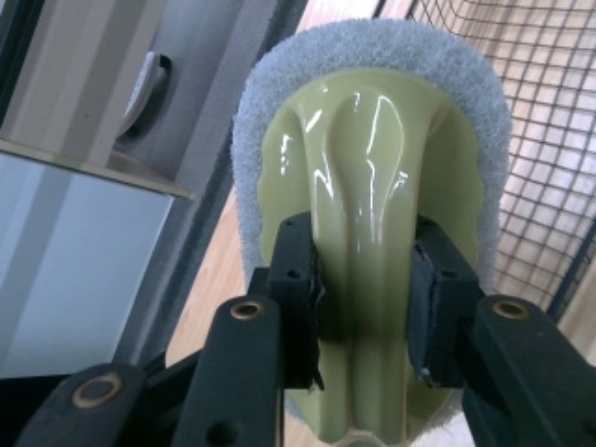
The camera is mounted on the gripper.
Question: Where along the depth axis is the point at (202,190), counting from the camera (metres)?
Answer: 1.503 m

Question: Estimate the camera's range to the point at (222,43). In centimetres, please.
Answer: 159.4 cm

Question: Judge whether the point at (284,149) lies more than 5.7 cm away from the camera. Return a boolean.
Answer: True

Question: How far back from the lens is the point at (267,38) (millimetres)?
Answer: 1429 mm

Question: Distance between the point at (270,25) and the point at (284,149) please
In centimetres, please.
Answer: 149.8 cm

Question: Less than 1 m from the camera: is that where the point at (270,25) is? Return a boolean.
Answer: False

